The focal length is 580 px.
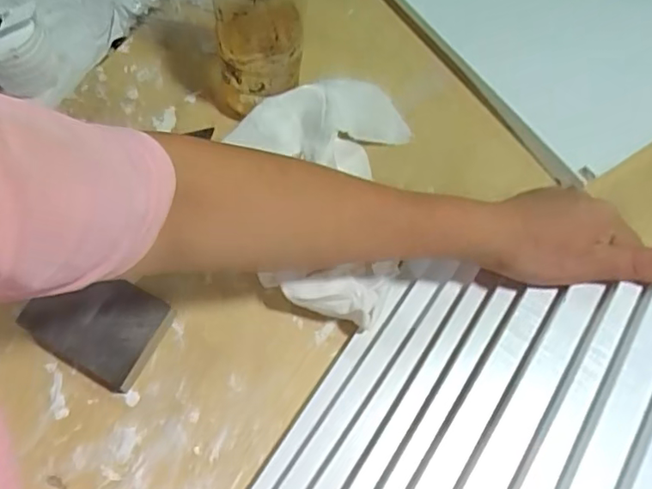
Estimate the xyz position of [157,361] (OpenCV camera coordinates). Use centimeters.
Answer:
(-13.4, 9.3, 45.9)

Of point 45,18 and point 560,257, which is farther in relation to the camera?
point 45,18

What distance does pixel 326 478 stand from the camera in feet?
1.339

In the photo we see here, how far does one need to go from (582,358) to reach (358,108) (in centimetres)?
26.8

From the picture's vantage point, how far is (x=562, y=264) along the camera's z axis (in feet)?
1.310

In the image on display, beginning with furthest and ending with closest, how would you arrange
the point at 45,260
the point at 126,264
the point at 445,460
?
the point at 445,460 > the point at 126,264 > the point at 45,260

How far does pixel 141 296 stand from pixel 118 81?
0.822 feet

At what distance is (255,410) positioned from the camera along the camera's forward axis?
0.445m

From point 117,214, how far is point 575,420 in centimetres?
28.2

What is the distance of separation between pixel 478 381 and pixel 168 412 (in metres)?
0.224

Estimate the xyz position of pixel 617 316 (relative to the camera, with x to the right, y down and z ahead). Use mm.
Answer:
(179, 44, 391)

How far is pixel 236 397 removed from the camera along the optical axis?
451 mm

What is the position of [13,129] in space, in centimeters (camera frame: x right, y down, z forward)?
(-13.2, -4.8, 23.0)

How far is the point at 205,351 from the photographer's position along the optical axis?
0.465 meters

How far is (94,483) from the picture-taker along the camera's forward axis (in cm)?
41.9

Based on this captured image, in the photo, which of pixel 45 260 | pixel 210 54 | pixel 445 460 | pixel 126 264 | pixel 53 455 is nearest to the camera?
pixel 45 260

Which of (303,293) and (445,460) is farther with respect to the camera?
(303,293)

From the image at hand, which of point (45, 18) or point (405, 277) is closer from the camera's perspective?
point (405, 277)

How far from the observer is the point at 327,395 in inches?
17.32

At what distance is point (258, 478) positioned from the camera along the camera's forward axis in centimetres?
42.2

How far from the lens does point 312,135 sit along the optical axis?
1.650 ft

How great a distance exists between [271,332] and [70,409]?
0.534 feet

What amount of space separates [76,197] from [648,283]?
0.343 metres
